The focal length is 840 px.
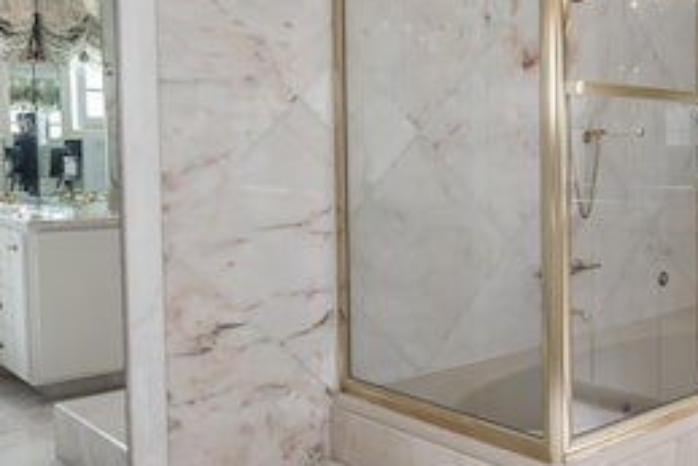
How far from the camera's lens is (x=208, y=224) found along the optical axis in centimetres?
258

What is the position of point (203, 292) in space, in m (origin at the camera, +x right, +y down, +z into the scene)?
(-0.39, 0.16, 2.60)

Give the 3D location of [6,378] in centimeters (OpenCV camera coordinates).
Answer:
(-89, 37, 260)

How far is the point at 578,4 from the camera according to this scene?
2172 millimetres

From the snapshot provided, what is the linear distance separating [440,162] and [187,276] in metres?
0.82

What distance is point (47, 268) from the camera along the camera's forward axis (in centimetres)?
255

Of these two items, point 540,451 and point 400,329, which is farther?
point 400,329

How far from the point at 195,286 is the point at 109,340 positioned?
258 millimetres

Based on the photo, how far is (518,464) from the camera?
222cm

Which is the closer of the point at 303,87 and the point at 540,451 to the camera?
the point at 540,451

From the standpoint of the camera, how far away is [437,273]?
2.80 m

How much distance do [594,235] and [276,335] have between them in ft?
3.38

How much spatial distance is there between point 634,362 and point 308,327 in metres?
1.03

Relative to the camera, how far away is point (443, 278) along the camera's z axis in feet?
9.14

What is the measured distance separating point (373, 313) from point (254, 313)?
1.26ft

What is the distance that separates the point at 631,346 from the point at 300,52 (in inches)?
54.0

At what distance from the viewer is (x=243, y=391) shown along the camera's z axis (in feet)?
8.90

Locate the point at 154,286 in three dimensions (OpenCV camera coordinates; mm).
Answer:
(-508, 133, 2512)

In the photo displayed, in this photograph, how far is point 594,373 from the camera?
2331 mm

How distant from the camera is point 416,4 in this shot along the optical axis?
8.72ft
